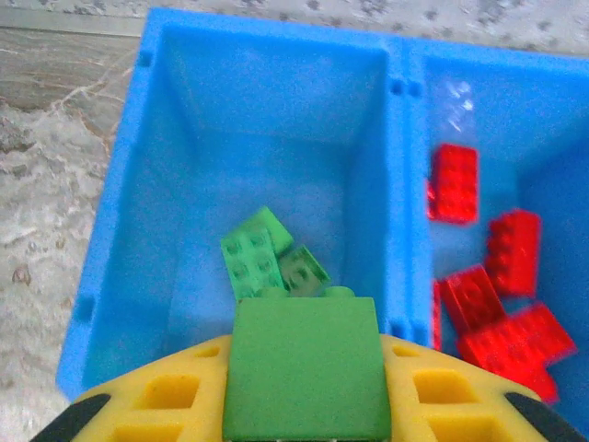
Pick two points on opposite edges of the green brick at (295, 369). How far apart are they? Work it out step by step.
True size ≈ 3.0 cm
Edges: (229, 369), (383, 369)
Size in the image = 383 - 229 = 154 px
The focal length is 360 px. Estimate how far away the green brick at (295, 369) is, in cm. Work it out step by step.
Distance = focal length × true size / size in the image = 360 × 3.0 / 154 = 7.0 cm
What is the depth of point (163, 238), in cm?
23.7
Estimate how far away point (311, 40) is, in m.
0.20
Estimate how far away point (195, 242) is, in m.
0.28
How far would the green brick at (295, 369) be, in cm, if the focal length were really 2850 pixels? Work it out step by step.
Distance = focal length × true size / size in the image = 2850 × 3.0 / 154 = 55.5 cm
